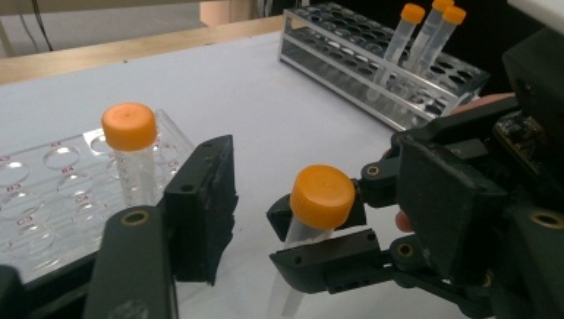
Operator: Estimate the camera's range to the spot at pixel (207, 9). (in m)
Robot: About 2.239 m.
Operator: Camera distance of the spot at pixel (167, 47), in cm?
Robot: About 48.3 cm.
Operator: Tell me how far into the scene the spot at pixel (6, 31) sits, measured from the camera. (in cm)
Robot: About 122.2 cm.
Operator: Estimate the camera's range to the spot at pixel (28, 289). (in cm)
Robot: About 6.1 cm.
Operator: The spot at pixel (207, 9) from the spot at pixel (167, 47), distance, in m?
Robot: About 2.003 m.
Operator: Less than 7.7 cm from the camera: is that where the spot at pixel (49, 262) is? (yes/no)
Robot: No.
